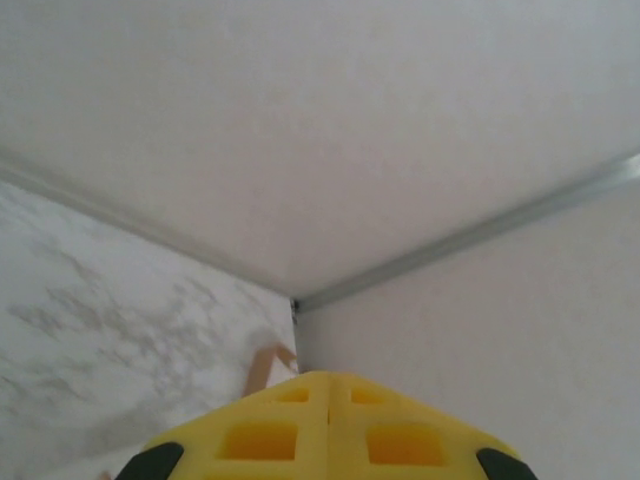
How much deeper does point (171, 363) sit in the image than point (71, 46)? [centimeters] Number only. 21.9
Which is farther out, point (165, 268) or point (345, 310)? point (345, 310)
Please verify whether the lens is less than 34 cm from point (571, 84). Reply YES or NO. NO
